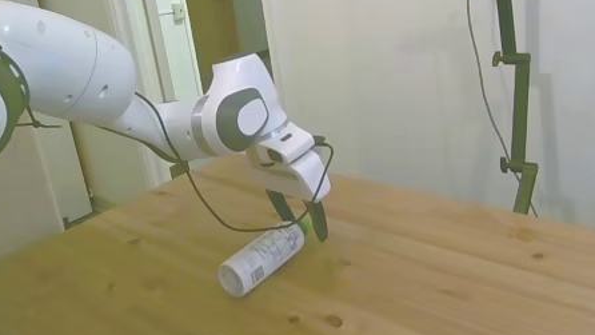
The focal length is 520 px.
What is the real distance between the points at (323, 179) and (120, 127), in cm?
31.5
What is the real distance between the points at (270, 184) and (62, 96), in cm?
45.3
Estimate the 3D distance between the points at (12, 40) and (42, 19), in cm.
4.0
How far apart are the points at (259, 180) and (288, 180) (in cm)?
10.3
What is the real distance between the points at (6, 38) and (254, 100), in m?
0.35
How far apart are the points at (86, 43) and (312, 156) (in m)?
0.40
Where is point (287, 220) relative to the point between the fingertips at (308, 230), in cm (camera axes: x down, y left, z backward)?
-1.2, 3.9, -2.0
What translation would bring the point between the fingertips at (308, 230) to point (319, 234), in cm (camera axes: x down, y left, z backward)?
-0.6, -1.8, 4.9
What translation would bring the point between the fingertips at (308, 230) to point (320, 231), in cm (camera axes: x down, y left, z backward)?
-1.0, -2.0, 4.8
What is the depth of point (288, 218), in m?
0.96
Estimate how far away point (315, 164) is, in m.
0.82
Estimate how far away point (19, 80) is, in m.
0.48
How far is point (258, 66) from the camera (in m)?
0.82
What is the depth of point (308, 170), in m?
0.82
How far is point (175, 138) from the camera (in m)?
0.78
